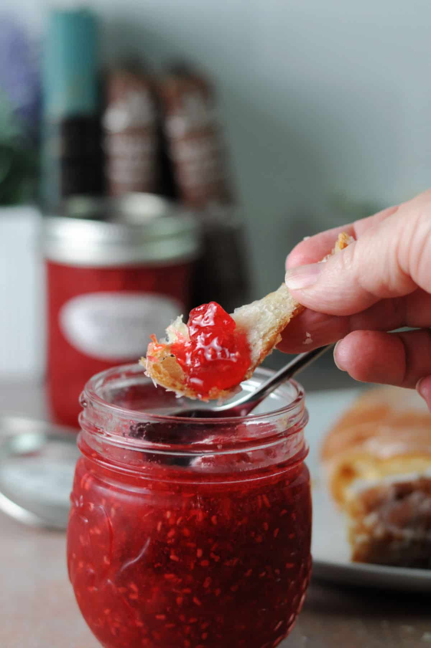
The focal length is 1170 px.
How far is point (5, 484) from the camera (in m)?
0.491
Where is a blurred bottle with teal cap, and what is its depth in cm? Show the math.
Pixel: (70, 108)
Opposite edges: (56, 207), (72, 9)
Span in pixels = √((72 − 56)² + (207 − 9)²) = 199 px
Real span ≈ 10.8 cm
Distance from the camera = focal length × real span / span in pixels = 1170 × 10.8 / 199 = 63.5 cm
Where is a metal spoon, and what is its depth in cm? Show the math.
Pixel: (258, 393)
Opposite edges: (170, 415), (332, 345)
Span in pixels = √((332 − 170)² + (415 − 345)²) = 176 px
Real span ≈ 5.6 cm
Distance from the camera = focal length × real span / span in pixels = 1170 × 5.6 / 176 = 37.2 cm
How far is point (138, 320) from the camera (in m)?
0.576
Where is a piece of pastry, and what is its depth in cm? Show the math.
Pixel: (222, 343)
Opposite edges: (156, 382), (352, 240)
Span in pixels = √((352 − 156)² + (382 − 240)²) = 242 px
Real span ≈ 7.4 cm
Distance from the camera = focal length × real span / span in pixels = 1170 × 7.4 / 242 = 35.8 cm
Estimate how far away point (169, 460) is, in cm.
35.1
